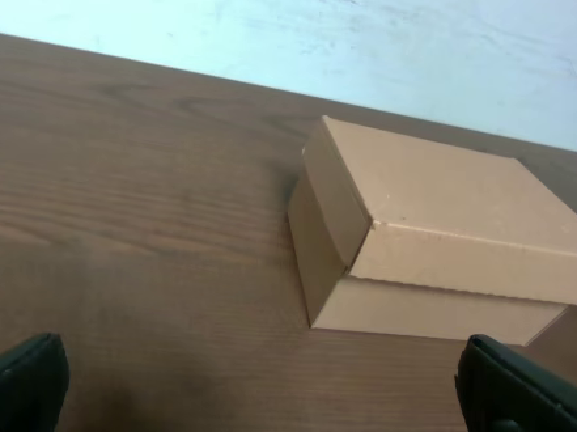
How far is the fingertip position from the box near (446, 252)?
around 19.9 cm
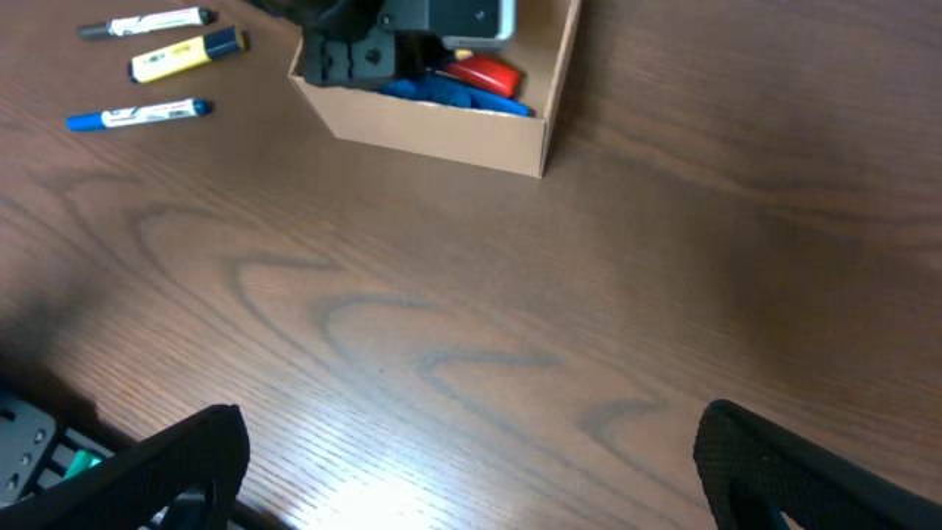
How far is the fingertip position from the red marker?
around 36.0 cm
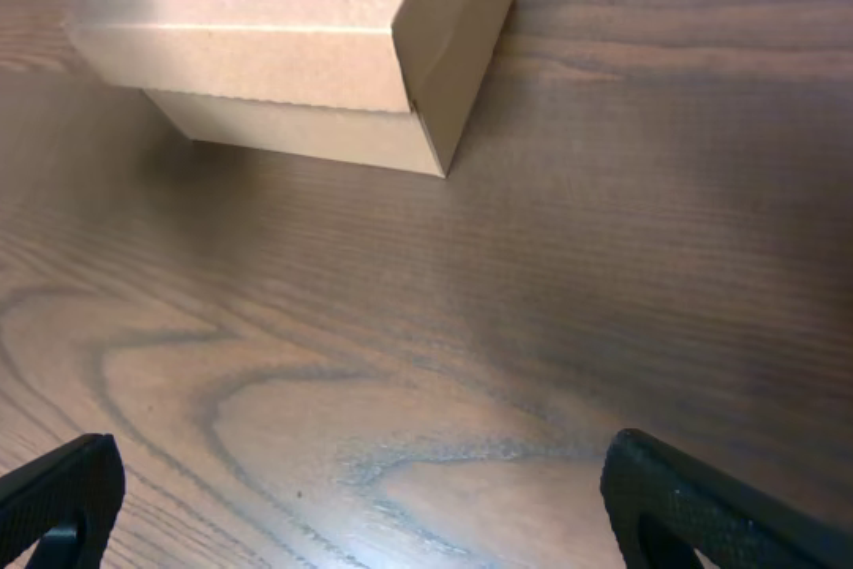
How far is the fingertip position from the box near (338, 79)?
around 16.9 cm
